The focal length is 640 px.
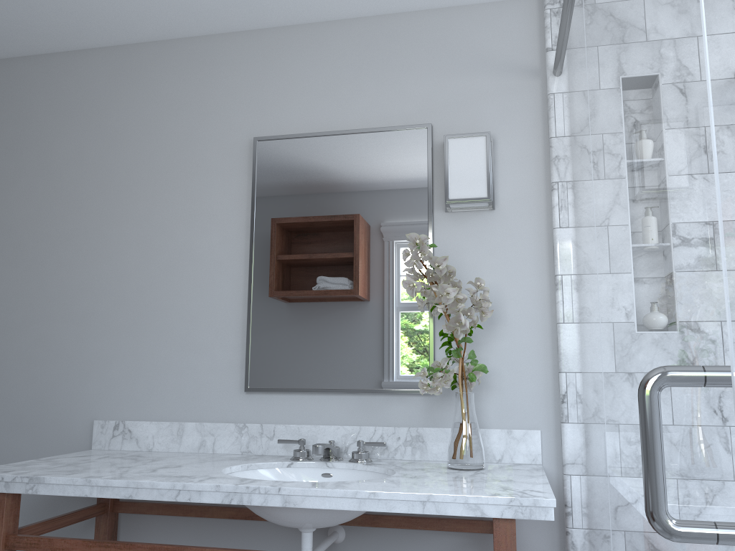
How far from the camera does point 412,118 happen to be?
2.38 m

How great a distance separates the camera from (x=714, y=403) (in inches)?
88.0

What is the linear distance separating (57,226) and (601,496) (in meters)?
2.41

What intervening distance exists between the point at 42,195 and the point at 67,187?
0.12m

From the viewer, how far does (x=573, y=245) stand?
3168 millimetres

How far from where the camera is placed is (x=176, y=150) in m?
2.57

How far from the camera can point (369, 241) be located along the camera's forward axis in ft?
7.59

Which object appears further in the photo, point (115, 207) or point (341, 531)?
point (115, 207)

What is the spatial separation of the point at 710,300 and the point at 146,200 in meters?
2.27

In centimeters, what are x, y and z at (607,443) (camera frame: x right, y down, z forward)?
(90, 63, 238)

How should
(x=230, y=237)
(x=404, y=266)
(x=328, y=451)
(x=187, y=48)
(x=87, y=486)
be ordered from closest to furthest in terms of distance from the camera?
(x=87, y=486) → (x=328, y=451) → (x=404, y=266) → (x=230, y=237) → (x=187, y=48)

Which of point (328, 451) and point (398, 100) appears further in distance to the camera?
point (398, 100)

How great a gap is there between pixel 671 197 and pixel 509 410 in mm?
1283

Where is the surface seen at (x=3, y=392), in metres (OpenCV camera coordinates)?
(-1.47, 0.47, 2.57)

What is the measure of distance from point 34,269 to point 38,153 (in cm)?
51

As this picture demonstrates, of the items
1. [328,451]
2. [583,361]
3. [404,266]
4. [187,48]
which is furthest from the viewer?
[583,361]

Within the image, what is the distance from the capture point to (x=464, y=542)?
2.11 metres

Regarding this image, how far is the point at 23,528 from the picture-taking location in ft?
6.24

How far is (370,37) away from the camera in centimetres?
247

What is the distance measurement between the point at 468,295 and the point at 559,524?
31.6 inches

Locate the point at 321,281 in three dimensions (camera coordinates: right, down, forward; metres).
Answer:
(-0.17, 0.02, 2.33)

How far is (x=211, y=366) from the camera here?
2.39 metres

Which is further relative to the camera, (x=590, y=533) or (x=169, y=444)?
(x=590, y=533)
